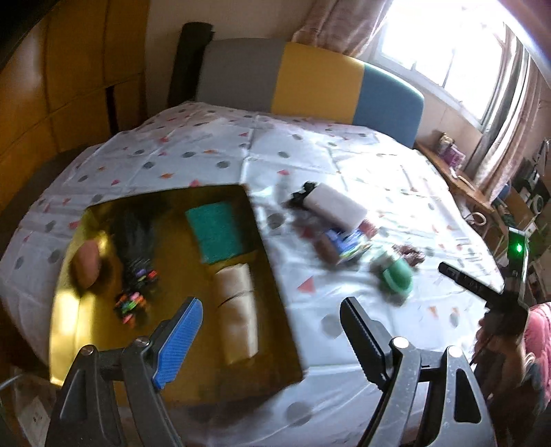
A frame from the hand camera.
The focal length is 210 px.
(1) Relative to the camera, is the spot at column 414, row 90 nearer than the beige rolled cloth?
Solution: No
